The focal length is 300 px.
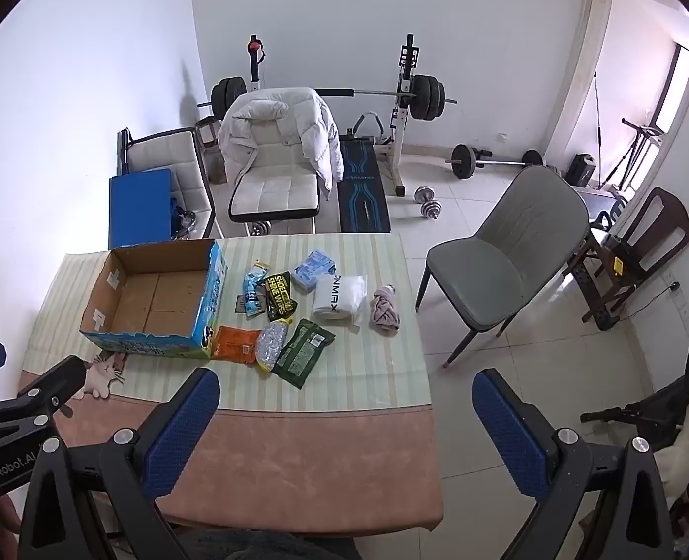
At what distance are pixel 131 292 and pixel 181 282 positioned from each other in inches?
6.47

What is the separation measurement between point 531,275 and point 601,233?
3.152ft

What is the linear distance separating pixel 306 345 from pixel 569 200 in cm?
99.4

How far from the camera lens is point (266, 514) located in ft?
1.363

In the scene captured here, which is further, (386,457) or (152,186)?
(152,186)

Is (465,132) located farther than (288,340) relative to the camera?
Yes

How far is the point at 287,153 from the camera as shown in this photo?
148.7 cm

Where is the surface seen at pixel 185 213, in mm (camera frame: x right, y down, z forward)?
(-758, -316, 1282)

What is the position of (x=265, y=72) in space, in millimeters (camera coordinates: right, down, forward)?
(-582, -1510, 1769)

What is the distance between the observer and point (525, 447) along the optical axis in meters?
0.070

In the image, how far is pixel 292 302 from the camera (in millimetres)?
676

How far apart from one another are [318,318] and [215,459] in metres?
0.380

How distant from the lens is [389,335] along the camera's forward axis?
646mm

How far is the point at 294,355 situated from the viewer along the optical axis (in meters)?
0.596

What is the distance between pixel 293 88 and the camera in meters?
1.287

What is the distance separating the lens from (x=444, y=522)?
898 millimetres

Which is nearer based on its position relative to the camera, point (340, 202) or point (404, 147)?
point (340, 202)

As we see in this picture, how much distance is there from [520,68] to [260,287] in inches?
99.03

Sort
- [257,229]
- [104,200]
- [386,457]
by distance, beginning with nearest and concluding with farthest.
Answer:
[386,457] < [104,200] < [257,229]

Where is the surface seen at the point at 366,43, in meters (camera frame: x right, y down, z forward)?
(0.146, -1.641, 1.622)

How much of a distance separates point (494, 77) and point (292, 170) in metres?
1.785

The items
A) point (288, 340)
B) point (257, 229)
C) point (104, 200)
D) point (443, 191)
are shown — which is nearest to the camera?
point (288, 340)

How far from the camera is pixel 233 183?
1.536 meters
